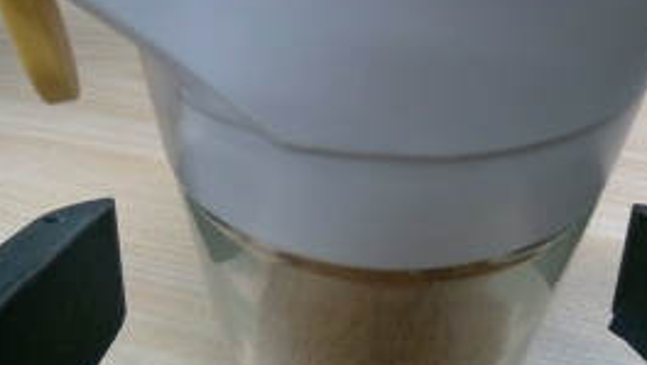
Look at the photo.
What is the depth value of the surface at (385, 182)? 61 mm
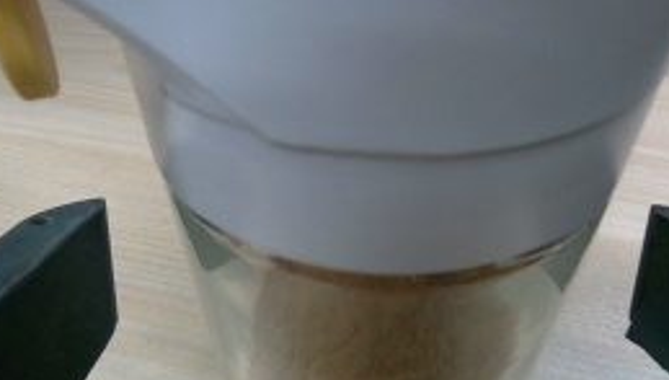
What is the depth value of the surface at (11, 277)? 64 mm
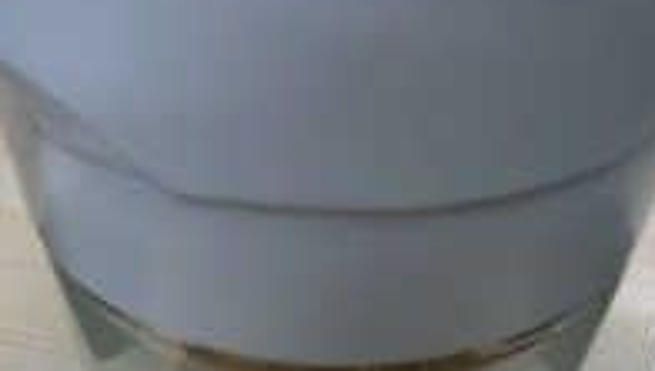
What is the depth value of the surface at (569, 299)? 71 mm
